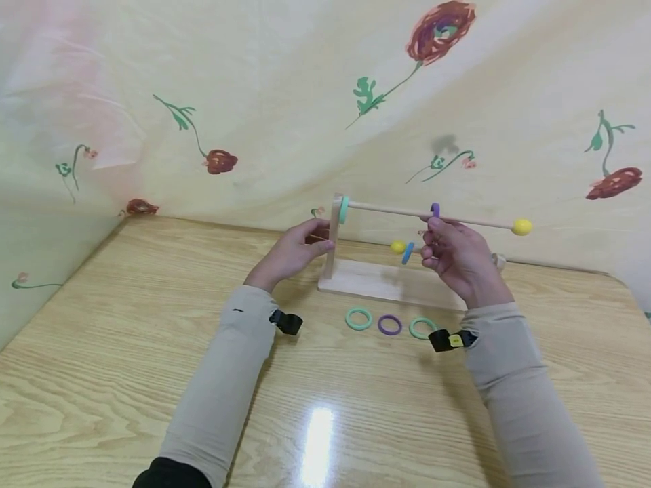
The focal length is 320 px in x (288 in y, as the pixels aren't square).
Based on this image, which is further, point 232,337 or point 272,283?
point 272,283

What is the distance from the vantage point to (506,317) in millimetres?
364

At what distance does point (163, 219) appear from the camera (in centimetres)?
69.5

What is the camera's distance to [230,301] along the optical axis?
416 millimetres

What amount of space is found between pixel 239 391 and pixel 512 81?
1.716 ft

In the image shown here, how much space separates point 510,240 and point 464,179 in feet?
0.606

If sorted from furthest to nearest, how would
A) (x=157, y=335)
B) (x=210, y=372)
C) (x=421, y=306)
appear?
(x=421, y=306)
(x=157, y=335)
(x=210, y=372)

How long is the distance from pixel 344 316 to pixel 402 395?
151 millimetres

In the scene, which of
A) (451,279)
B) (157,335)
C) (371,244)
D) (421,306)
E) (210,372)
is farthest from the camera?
(371,244)

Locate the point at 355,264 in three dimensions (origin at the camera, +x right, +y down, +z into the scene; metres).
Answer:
(0.057, 0.043, 0.606)

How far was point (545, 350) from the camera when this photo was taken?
1.634ft

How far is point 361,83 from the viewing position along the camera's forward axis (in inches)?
16.59

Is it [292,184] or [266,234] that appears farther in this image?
[266,234]

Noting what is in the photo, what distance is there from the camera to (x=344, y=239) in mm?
651

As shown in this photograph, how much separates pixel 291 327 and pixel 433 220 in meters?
0.259

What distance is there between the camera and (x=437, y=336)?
0.422 meters

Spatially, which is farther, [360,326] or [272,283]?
[360,326]

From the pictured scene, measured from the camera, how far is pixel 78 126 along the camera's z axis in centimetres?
46.9

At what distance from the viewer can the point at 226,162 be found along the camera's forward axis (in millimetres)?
543

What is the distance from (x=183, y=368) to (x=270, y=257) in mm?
222

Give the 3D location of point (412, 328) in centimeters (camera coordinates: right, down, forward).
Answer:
(13.9, 15.1, 51.6)

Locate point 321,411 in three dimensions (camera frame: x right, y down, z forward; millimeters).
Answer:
(-6, 248, 428)

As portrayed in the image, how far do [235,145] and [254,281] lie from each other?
0.822 feet
